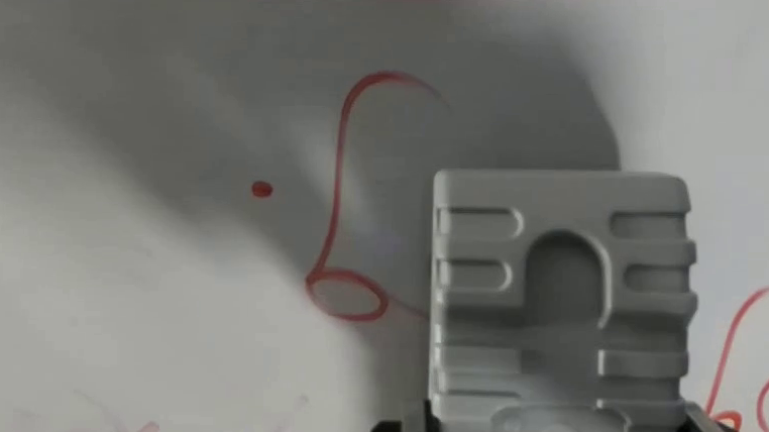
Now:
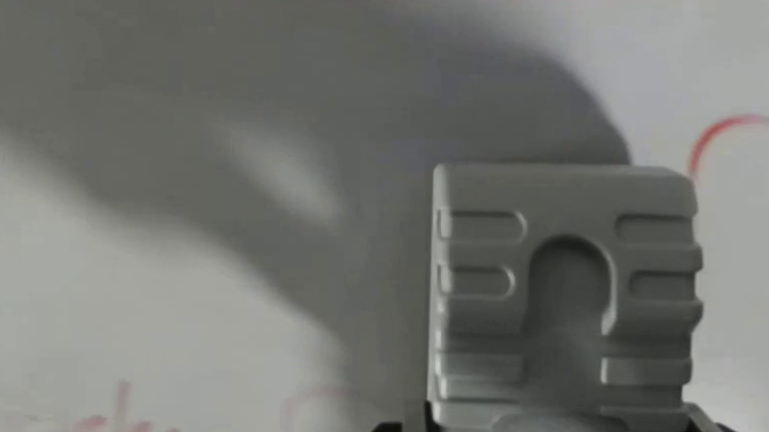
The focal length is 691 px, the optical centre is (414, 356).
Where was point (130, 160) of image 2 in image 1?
out of view
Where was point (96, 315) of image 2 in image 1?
out of view
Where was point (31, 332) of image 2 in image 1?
out of view
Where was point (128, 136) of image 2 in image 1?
out of view
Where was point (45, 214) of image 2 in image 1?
out of view
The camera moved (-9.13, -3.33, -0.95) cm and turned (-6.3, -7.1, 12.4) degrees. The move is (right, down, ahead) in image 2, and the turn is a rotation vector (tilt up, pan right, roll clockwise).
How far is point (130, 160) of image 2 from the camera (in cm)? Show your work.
In image 1: out of view, so can't triangulate
Depth by eye ≈ 18.3 cm
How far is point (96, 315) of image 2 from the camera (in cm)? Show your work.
In image 1: out of view, so can't triangulate
Depth by eye ≈ 19.9 cm
